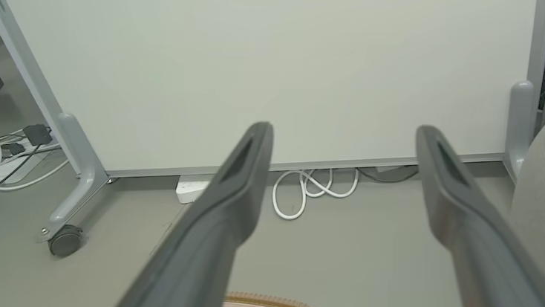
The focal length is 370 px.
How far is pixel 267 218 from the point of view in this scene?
0.803 metres

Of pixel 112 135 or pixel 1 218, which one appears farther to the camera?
pixel 1 218

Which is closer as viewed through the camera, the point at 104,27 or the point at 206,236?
the point at 206,236

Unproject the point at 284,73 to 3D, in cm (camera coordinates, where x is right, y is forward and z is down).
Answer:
(2.2, 68.6, -15.1)

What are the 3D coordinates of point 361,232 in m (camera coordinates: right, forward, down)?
(0.173, 0.708, 0.154)

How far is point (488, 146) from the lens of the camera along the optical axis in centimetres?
66.5

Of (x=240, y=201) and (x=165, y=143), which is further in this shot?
(x=165, y=143)

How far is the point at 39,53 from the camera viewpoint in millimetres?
803

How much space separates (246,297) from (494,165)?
62.1cm

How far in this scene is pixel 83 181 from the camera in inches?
36.93

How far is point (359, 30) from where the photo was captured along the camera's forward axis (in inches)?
23.49

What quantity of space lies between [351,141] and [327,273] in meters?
0.255

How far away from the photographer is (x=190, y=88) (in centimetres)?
75.9

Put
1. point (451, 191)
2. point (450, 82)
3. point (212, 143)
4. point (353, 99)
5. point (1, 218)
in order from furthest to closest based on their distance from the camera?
1. point (1, 218)
2. point (212, 143)
3. point (353, 99)
4. point (450, 82)
5. point (451, 191)

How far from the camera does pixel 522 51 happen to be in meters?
0.541

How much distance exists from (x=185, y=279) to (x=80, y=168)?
3.285 feet

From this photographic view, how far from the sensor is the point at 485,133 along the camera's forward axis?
0.649m

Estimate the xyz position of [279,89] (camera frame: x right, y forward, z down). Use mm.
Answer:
(13, 708, -124)

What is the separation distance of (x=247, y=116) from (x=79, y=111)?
377 mm

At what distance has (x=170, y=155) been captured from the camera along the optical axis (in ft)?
2.897

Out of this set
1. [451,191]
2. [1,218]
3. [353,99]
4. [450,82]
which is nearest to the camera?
[451,191]

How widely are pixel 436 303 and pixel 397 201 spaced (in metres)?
0.236

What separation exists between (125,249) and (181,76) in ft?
1.249
